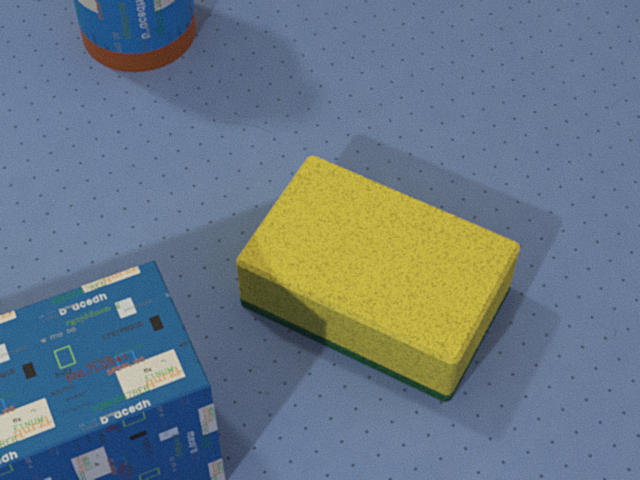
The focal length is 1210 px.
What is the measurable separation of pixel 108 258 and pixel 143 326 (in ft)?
0.444

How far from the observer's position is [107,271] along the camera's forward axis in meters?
0.591

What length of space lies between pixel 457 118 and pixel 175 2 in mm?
162

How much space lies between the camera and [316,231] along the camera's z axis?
557 millimetres

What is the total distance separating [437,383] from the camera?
539 mm

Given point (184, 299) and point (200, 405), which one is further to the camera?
point (184, 299)

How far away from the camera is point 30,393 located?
450mm

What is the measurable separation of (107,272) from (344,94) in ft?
0.539

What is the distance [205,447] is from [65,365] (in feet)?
0.234

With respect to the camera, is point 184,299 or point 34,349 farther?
point 184,299

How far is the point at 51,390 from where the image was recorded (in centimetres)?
45.1

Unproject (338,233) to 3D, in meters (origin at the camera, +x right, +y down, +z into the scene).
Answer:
(0.009, -0.003, 0.557)

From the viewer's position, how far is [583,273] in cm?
59.1

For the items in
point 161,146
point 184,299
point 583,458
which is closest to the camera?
point 583,458

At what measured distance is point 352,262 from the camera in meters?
0.548

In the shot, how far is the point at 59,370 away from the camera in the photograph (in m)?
0.456

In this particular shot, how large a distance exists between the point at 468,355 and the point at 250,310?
0.352ft

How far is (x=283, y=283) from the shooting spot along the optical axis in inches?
21.35

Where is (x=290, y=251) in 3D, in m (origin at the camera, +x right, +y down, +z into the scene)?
(-0.013, 0.005, 0.551)

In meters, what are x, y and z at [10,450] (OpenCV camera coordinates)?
(-0.112, 0.076, 0.437)

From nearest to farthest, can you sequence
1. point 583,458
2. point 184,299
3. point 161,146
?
point 583,458 → point 184,299 → point 161,146

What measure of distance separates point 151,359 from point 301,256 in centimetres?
11.3
